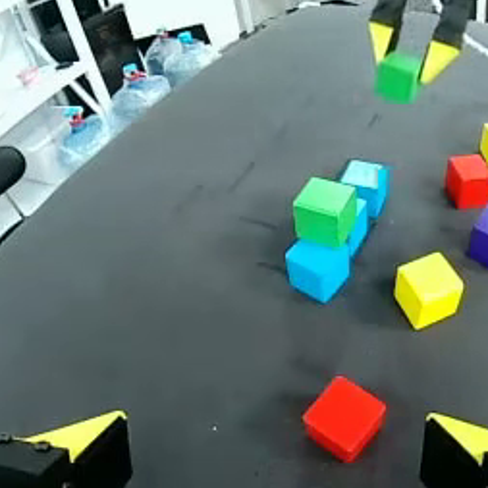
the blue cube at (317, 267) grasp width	3.9 cm.
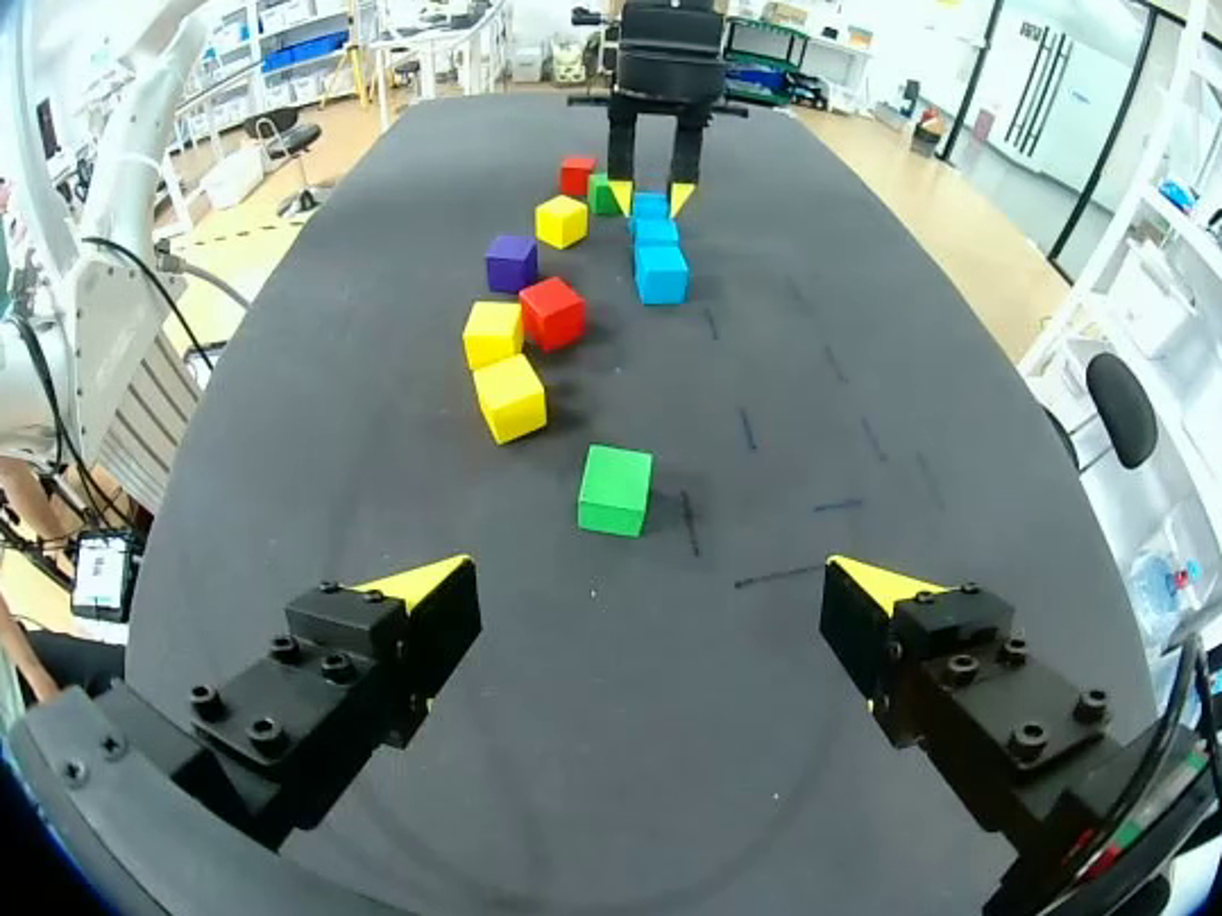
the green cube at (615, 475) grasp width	3.0 cm.
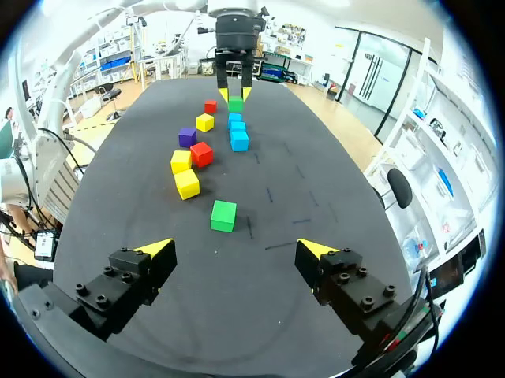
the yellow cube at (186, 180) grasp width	3.2 cm.
